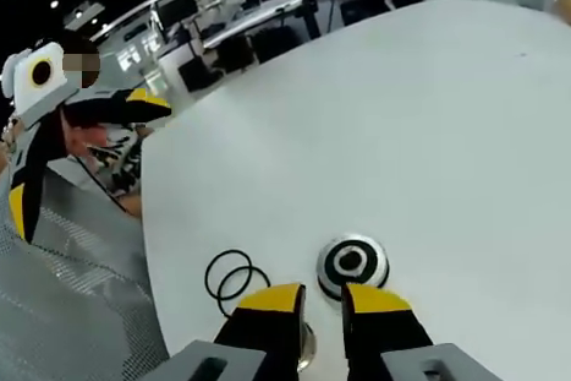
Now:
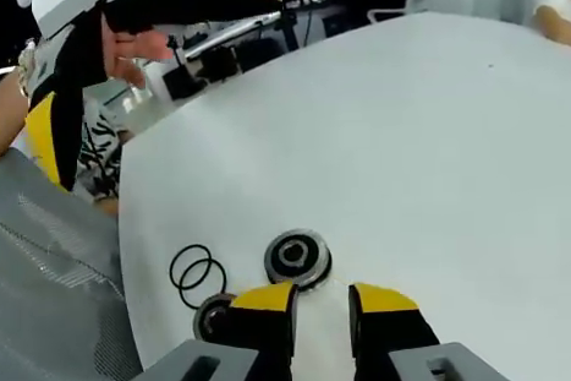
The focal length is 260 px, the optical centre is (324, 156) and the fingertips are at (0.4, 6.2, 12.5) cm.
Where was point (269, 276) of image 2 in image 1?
[321, 284]
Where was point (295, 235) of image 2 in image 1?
[349, 241]
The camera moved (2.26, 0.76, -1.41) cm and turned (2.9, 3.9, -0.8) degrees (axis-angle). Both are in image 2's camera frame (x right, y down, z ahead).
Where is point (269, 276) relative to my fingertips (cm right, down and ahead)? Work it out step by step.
Match in image 1: (321, 284)
Lens distortion: too large to triangulate
Estimated depth ≈ 14.7 cm
Right of the camera ≈ -3.4 cm
Down from the camera ≈ 7.5 cm
Offset = (right, down, depth) − fingertips = (-3.4, 7.5, 14.7) − (0.4, 6.2, 12.5) = (-3.8, 1.3, 2.2) cm
Between the fingers? no
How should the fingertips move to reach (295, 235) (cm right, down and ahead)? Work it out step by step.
Match in image 1: (349, 241)
Lens distortion: small
With the camera's turn undone = (349, 241) rotated by (-2.9, -3.9, 0.8) degrees = (330, 256)
Shift in x = 330 − 295 = 35 px
Pixels from centre = 330 − 324 = 6 px
Depth = (focal length × move right − pixels from centre × move ahead) ÷ shift = (260 × 2.26 − 6 × (-1.41)) ÷ 35 = (587.6 − (-8.46)) ÷ 35 = 596.06 ÷ 35 = 17.0 cm
Right of the camera ≈ -2.0 cm
Down from the camera ≈ 5.4 cm
Offset = (right, down, depth) − fingertips = (-2.0, 5.4, 17.0) − (0.4, 6.2, 12.5) = (-2.4, -0.8, 4.5) cm
Between the fingers? no
